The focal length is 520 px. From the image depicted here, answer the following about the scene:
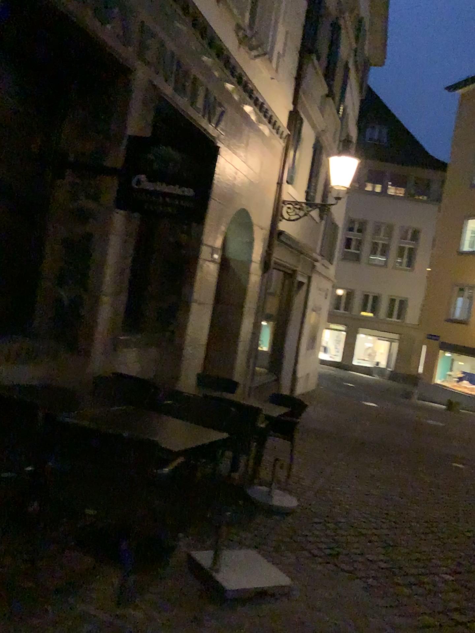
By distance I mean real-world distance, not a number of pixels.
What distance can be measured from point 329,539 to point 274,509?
57 centimetres

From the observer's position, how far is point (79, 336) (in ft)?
14.6

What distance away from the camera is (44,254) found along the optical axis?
4422mm

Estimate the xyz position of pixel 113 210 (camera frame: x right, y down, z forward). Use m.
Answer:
(-1.05, -0.85, 4.46)

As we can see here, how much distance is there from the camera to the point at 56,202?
14.5 ft

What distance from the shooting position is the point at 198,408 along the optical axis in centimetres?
420

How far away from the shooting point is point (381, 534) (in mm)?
3967

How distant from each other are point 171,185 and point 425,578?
323 cm

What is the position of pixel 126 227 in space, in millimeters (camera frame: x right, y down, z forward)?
(-982, -730, 4660)

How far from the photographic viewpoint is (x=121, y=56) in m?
4.07

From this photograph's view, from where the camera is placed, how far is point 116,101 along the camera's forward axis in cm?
434

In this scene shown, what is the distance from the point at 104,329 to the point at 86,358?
290 millimetres

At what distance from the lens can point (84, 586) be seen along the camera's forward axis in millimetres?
2461

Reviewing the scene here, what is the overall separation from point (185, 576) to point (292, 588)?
1.93ft

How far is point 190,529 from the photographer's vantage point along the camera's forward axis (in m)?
3.44

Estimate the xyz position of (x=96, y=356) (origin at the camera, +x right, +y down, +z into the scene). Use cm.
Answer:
(-119, 40, 445)
